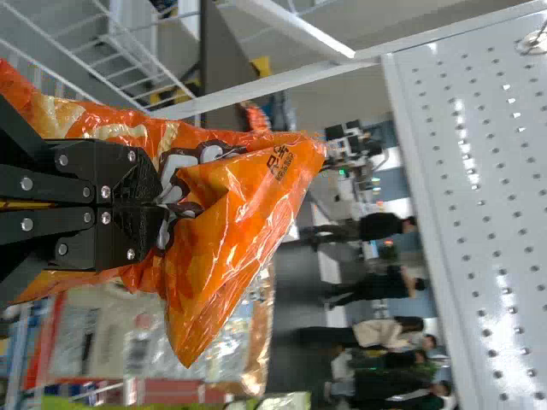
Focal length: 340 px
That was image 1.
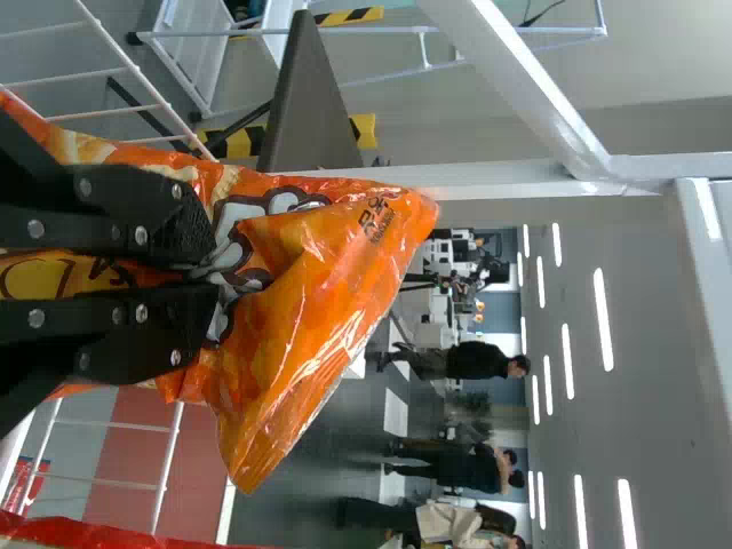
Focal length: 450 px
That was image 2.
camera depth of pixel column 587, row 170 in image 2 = 8 in.
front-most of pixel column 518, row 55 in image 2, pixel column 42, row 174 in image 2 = Pixel column 42, row 174 in image 2.
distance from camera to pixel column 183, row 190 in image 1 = 7 in.
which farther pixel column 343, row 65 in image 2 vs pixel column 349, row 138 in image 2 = Pixel column 343, row 65 in image 2.
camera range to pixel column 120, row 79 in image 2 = 60 in.
